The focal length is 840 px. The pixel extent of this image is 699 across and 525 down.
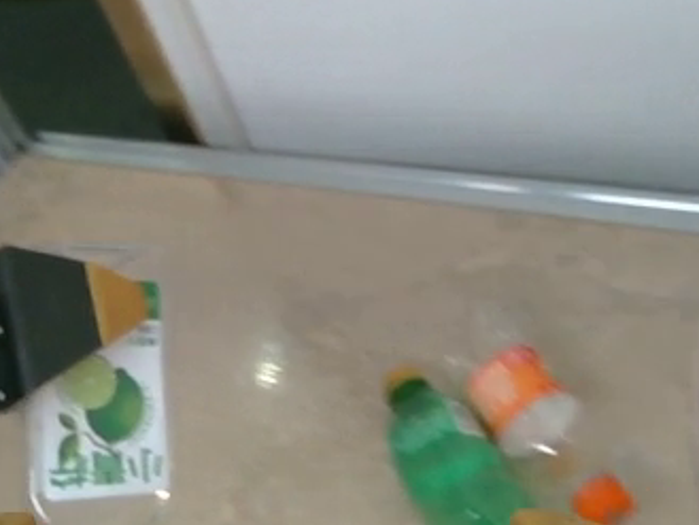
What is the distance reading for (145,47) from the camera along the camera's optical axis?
2.954 feet

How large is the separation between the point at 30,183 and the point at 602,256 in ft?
2.036

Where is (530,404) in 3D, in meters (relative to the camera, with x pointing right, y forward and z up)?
(0.107, 0.516, -0.085)

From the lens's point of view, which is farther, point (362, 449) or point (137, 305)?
point (362, 449)

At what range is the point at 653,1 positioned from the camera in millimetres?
633

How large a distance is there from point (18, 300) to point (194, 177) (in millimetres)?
553

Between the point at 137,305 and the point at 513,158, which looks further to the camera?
the point at 513,158

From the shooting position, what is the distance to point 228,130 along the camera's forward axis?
95.7cm

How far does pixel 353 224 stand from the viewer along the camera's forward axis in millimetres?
746

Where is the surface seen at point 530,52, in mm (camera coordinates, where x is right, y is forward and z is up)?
(149, 711, 175)

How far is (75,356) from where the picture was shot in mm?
323

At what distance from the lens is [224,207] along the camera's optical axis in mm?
809

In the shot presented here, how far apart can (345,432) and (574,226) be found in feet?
0.812

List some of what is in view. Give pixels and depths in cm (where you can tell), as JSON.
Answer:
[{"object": "green bottle", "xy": [453, 487], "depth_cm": 49.4}, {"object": "clear bottle", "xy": [96, 445]}, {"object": "orange-labelled bottle", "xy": [523, 394], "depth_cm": 52.0}, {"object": "orange cap", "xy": [602, 496], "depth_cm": 48.4}]

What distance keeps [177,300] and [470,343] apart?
0.265 metres

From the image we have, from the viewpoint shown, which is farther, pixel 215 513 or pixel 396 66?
pixel 396 66

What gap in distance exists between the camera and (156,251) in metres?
0.792

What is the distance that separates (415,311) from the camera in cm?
66.3
